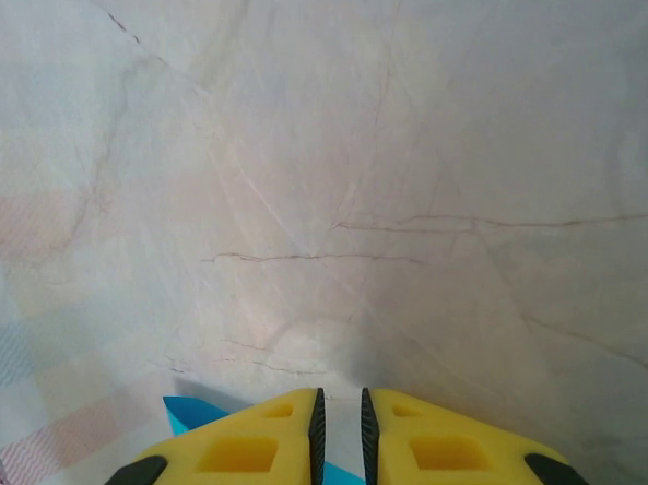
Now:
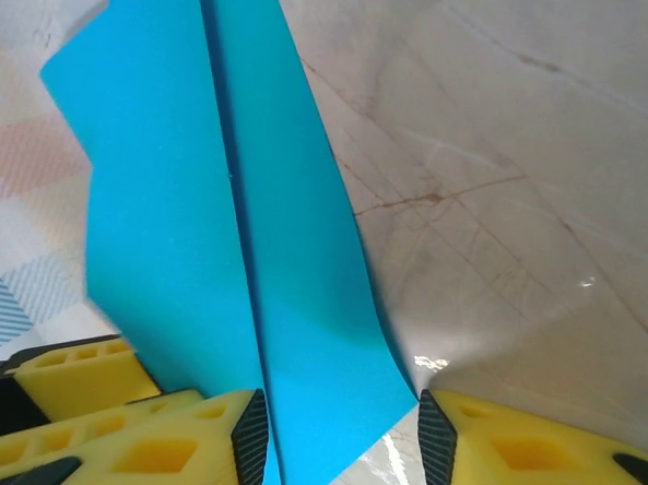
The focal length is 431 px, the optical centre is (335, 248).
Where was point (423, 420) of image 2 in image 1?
on the gripper
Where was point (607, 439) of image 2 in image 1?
on the gripper
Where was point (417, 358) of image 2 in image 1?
out of view
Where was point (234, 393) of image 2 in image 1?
on the gripper
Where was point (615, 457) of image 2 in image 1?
on the gripper
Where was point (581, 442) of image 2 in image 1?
on the gripper
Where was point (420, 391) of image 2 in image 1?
on the gripper
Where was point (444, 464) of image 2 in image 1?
on the gripper
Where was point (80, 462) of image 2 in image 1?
on the gripper
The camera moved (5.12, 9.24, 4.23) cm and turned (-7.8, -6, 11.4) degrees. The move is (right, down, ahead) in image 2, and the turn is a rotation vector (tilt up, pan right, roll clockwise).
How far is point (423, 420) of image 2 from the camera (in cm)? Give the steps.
In image 1: it moves with the camera, so can't triangulate
Depth ≈ 8.8 cm
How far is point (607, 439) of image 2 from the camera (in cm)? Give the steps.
In image 1: it moves with the camera, so can't triangulate
Depth ≈ 6.6 cm
